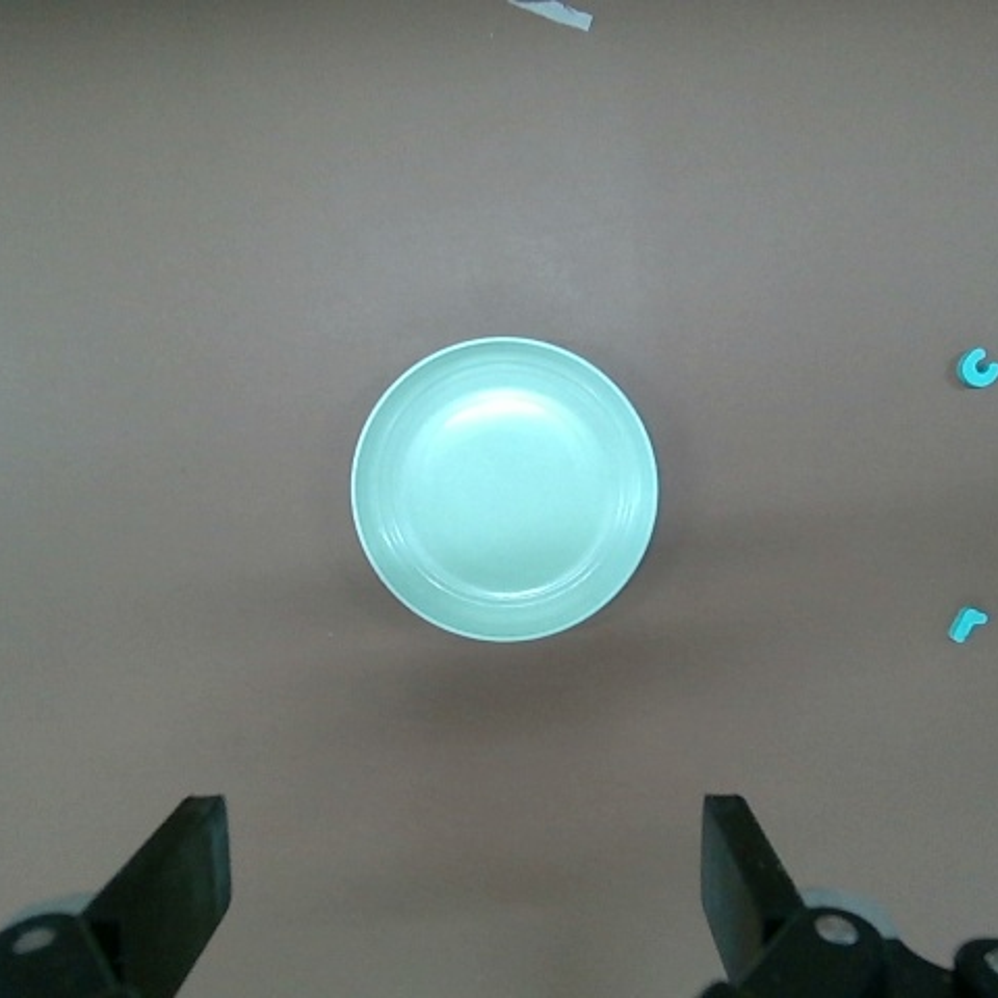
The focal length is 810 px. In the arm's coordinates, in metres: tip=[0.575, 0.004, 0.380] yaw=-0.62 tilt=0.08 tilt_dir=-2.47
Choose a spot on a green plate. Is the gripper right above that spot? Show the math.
Green plate: at (504, 487)
Going straight down, the gripper lands at: (514, 509)
Offset right in the image: about -0.006 m
Offset up in the image: about 0.015 m
Image right, in the arm's axes = (cos(yaw), sin(yaw)) = (cos(-0.62), sin(-0.62)) = (0.814, -0.581)
Image up, in the arm's axes = (-sin(yaw), cos(yaw)) = (0.581, 0.814)
Move = offset right * image right + offset up * image up = -0.006 * (0.814, -0.581) + 0.015 * (0.581, 0.814) = (0.004, 0.016) m
Goal = tip + move = (0.575, 0.004) + (0.004, 0.016) = (0.579, 0.020) m
Length of the move = sqrt(0.004^2 + 0.016^2) = 0.016 m
Lined up (within 0.02 m)? 0.016 < 0.02, so yes
